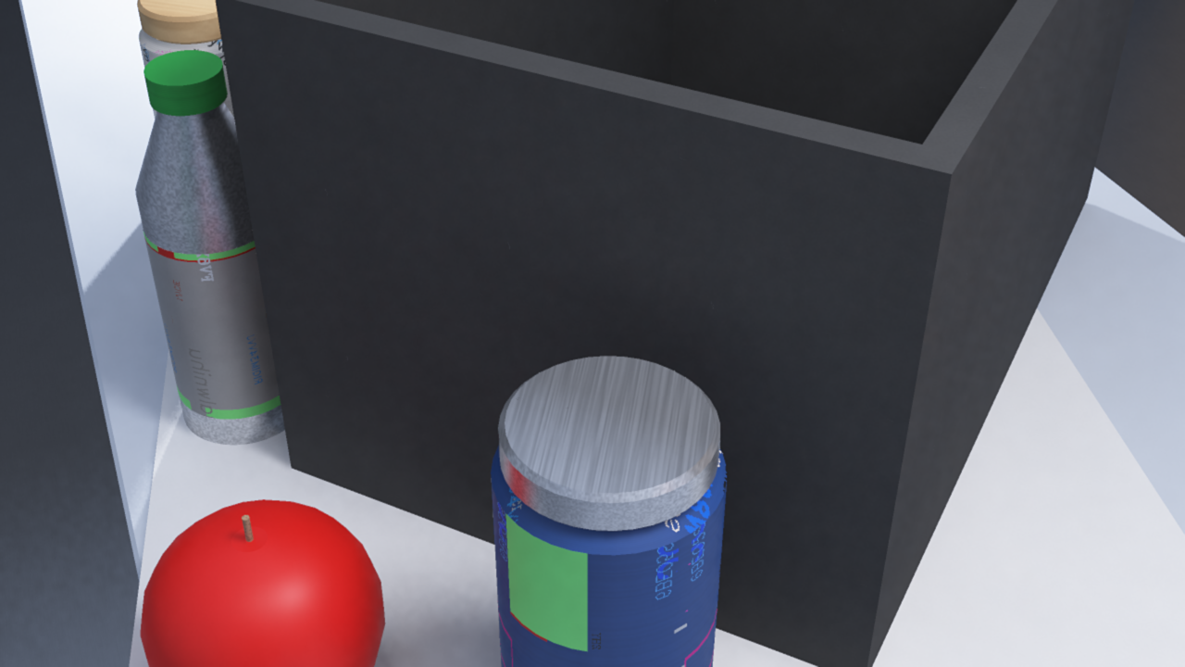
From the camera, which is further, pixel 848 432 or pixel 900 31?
pixel 900 31

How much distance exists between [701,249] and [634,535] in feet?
0.322

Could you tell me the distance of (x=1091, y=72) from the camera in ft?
2.185

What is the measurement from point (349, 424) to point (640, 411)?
0.195 metres

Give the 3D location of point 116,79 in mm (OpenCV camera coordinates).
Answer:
(-299, -160, 938)

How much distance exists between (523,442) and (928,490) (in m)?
0.193

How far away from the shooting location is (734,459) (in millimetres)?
521

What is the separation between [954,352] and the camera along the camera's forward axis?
0.523 metres

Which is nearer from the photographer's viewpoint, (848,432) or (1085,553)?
(848,432)

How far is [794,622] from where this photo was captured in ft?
1.814

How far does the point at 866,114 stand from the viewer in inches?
33.25

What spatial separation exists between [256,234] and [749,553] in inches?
8.75

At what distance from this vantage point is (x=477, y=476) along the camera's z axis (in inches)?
23.30

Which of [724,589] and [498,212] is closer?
[498,212]

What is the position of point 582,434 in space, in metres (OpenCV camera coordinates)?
(-0.003, 0.030, 0.445)

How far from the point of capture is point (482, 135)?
493 millimetres

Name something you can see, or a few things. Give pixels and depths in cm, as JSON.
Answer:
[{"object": "bottle", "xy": [205, 254], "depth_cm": 59.8}]

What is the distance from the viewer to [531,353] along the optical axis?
1.768 feet
